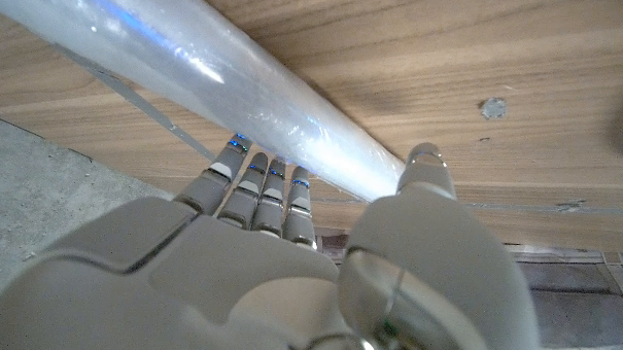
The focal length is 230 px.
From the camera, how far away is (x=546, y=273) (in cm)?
48.8

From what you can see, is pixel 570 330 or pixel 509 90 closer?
pixel 509 90

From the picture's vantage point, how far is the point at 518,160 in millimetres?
206

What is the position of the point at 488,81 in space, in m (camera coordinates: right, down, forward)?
(0.103, -0.050, 0.136)

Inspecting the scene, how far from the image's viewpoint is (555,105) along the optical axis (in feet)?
0.478

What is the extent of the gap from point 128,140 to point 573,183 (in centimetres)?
48.6

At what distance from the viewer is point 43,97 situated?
0.210 metres

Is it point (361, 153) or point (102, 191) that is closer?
point (361, 153)

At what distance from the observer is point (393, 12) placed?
10.8 centimetres

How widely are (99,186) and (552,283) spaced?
2.864 feet

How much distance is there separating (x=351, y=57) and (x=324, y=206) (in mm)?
320

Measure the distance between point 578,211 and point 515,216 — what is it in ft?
0.205

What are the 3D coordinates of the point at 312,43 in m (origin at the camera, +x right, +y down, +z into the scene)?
(0.000, -0.067, 0.127)

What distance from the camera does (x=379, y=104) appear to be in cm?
16.3

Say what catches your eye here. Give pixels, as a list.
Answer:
- roll (221, 79)

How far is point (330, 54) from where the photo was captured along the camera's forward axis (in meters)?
0.131

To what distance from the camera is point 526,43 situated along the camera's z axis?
0.114 meters
